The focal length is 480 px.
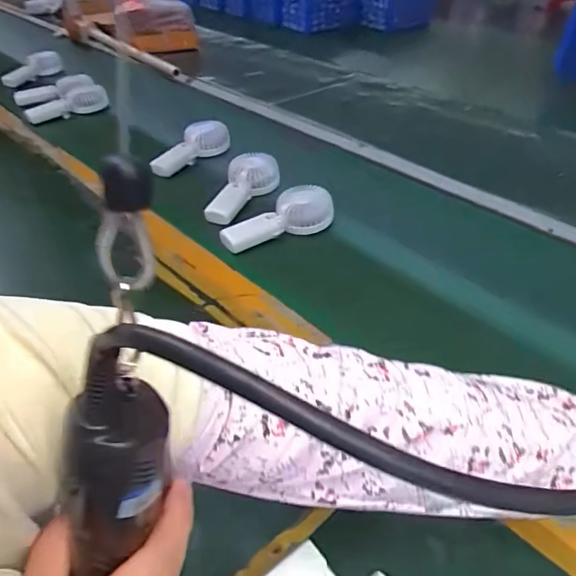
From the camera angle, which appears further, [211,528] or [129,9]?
[129,9]

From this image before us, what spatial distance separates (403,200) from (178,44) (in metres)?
0.962

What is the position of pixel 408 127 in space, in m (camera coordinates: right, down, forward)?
(0.301, -0.403, 1.203)

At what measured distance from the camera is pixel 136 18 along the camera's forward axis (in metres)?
1.354

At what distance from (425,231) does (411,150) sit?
1.763ft

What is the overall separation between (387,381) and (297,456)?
75 mm

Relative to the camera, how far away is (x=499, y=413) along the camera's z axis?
1.057 feet

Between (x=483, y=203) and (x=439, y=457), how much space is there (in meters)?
0.596

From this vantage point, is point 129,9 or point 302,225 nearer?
point 302,225

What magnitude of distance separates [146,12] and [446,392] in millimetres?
1421

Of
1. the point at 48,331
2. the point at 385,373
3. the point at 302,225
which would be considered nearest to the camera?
the point at 48,331

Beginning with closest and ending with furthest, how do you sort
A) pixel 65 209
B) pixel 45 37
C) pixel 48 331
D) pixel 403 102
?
pixel 48 331 → pixel 65 209 → pixel 403 102 → pixel 45 37

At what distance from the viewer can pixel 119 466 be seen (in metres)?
0.178

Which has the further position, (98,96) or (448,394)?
(98,96)

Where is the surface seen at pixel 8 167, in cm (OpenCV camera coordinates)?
(-51.8, -22.4, 89.2)

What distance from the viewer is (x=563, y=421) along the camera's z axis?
34.5 centimetres

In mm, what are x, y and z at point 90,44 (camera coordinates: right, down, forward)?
(-606, -745, 1474)

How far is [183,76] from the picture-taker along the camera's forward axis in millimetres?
1234

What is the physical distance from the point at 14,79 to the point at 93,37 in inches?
14.11

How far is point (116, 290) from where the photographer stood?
16.1 cm

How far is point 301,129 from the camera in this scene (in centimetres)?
107.5

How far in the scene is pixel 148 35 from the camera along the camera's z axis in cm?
137.6

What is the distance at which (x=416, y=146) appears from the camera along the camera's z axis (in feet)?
4.147
